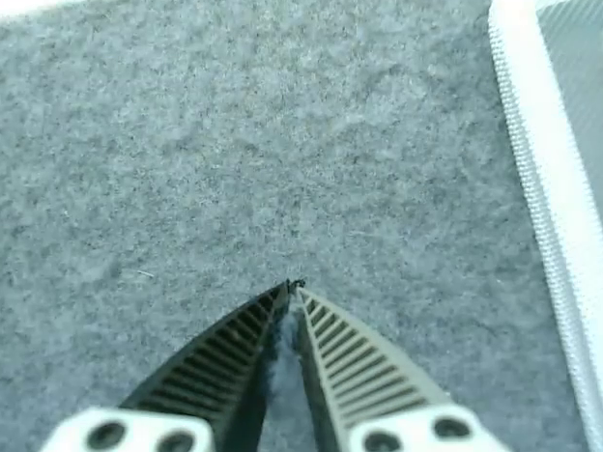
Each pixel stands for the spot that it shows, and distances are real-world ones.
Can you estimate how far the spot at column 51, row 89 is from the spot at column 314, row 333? about 133 millimeters
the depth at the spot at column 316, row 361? about 100 millimeters
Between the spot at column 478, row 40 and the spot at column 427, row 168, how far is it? about 43 millimeters
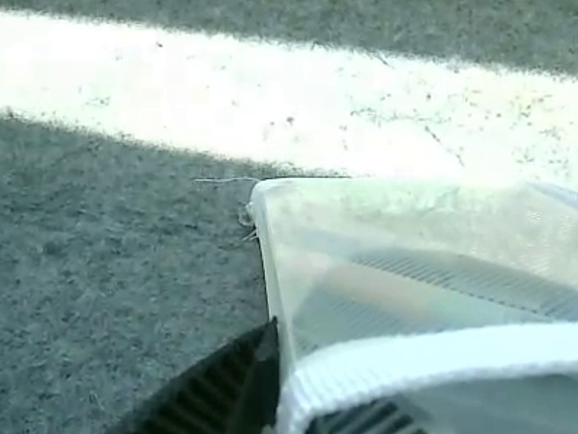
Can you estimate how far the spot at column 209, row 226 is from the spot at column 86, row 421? about 97 millimeters
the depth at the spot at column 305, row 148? about 300 millimeters
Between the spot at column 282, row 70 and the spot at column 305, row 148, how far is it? about 41 millimeters
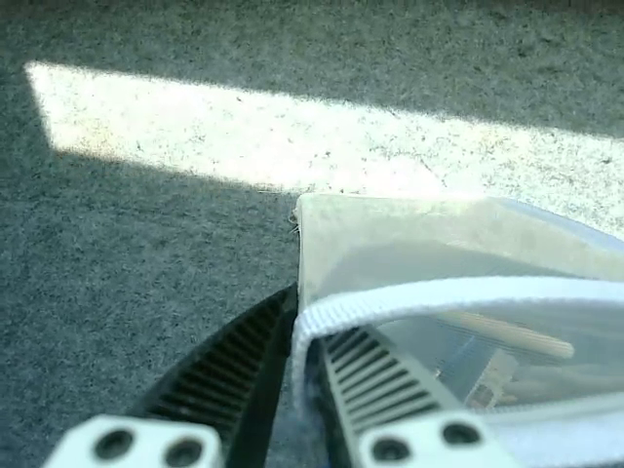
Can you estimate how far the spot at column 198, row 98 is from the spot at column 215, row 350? about 246 millimeters
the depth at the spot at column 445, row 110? about 306 millimeters
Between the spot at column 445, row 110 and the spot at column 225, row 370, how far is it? about 263 millimeters
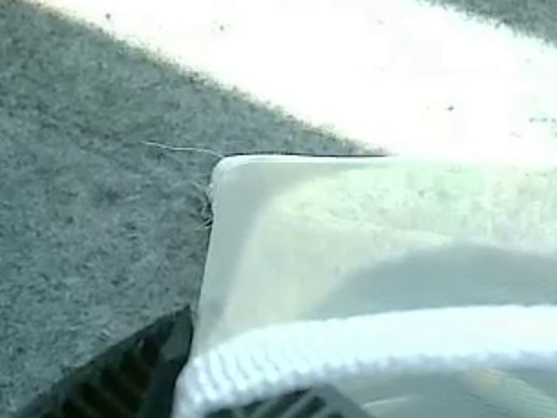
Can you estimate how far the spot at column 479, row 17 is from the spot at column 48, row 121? about 163 millimeters
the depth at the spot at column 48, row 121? about 291 millimeters
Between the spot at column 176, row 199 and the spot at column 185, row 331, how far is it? about 156 millimeters
